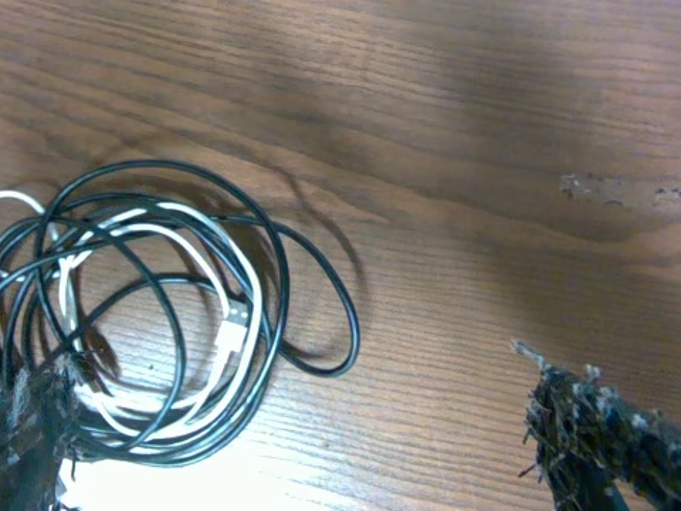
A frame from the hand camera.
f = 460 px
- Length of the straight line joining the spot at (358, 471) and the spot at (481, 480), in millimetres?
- ~67 mm
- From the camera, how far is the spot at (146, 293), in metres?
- ~0.251 m
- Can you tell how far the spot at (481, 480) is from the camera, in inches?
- ~10.2 in
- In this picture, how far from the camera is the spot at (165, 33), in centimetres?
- ~27.2 cm
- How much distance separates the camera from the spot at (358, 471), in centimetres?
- ~25.2 cm
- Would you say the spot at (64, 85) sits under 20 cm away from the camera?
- No
